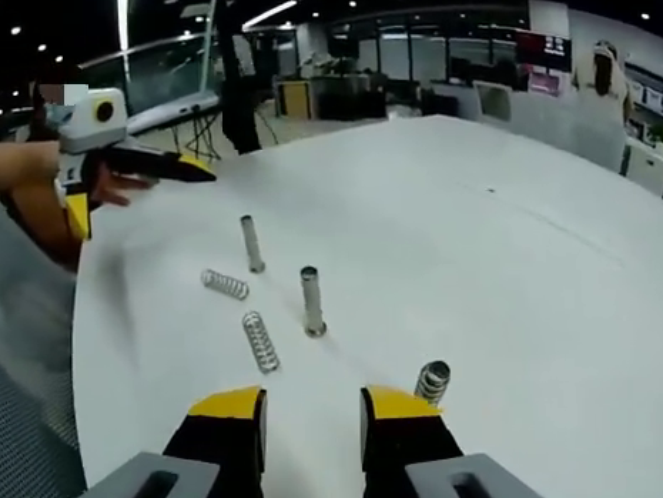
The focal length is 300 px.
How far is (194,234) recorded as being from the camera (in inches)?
14.34

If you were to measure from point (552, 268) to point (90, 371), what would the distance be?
1.533 ft

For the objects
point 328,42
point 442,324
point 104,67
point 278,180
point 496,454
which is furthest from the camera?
point 328,42

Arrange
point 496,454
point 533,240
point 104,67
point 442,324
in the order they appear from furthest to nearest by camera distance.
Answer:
point 104,67 > point 533,240 > point 442,324 > point 496,454

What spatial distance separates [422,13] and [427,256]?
18.951 ft

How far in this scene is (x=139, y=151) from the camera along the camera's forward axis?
270mm

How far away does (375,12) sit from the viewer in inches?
171.22

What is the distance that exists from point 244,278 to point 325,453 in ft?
0.61

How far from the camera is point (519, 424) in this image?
0.471ft

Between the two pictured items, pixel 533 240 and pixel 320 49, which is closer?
pixel 533 240

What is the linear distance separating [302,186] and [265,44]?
5.79 m

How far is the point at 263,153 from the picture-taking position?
67.1 cm

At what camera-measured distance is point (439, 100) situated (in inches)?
166.64

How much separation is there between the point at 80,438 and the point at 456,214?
0.46 metres

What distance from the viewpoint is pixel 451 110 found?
13.678ft

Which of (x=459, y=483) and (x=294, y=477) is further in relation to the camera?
(x=294, y=477)

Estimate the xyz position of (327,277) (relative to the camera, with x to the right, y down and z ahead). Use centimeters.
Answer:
(-0.4, 2.6, 28.1)

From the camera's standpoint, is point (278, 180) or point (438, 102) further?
point (438, 102)

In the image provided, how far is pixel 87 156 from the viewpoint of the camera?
0.23 metres

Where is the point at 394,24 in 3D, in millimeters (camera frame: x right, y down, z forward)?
(1257, -4113, 4375)

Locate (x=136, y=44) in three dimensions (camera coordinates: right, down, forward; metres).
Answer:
(-3.215, -3.584, 3.485)

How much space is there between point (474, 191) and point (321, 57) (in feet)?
17.15

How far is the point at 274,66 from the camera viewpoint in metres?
4.96
